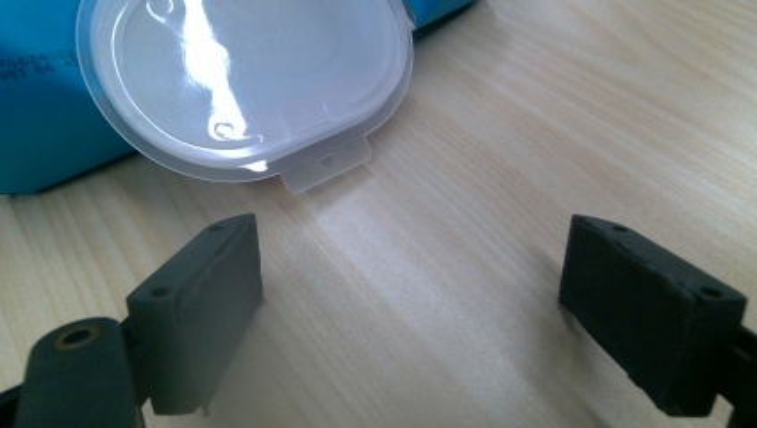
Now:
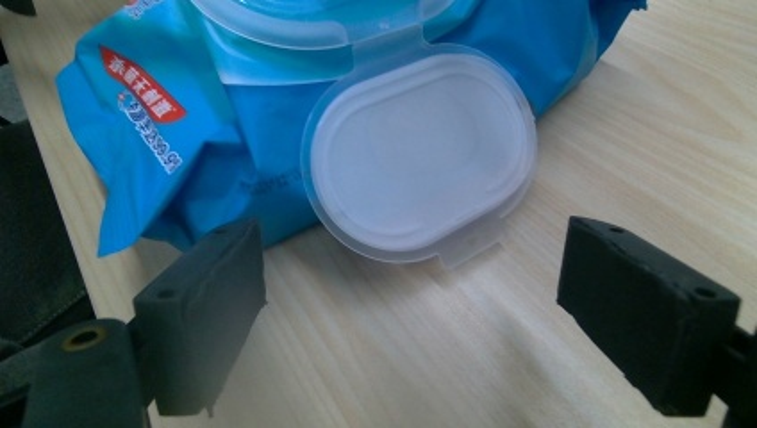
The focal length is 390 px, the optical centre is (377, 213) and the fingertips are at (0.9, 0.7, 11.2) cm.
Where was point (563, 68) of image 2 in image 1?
out of view
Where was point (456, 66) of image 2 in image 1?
out of view
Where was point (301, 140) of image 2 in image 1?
[76, 17]
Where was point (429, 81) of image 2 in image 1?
out of view
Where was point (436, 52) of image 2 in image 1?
out of view
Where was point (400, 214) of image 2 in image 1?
[226, 122]
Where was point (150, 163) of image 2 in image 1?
out of view
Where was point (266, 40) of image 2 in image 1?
out of view
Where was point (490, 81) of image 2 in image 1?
out of view
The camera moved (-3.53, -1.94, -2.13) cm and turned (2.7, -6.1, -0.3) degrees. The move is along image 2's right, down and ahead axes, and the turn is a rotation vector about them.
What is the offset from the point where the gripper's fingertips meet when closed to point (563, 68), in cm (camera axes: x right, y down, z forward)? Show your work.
Match in image 1: out of view, so can't triangulate
Estimated depth ≈ 14.5 cm
Right of the camera = (x - centre x) * depth / focal length = (563 - 377) * 14.5 / 390 = 6.9 cm
Down from the camera = (y - centre y) * depth / focal length = (68 - 213) * 14.5 / 390 = -5.4 cm
Offset = (right, down, depth) - fingertips = (6.9, -5.4, 14.5) - (0.9, 0.7, 11.2) = (6.0, -6.1, 3.3) cm
Is that point where the fingertips would close? no
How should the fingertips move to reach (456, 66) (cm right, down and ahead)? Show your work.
Match in image 1: out of view, so can't triangulate
Estimated depth ≈ 13.2 cm
Right of the camera = (x - centre x) * depth / focal length = (456 - 377) * 13.2 / 390 = 2.7 cm
Down from the camera = (y - centre y) * depth / focal length = (66 - 213) * 13.2 / 390 = -5.0 cm
Offset = (right, down, depth) - fingertips = (2.7, -5.0, 13.2) - (0.9, 0.7, 11.2) = (1.8, -5.7, 2.0) cm
Is that point where the fingertips would close? no
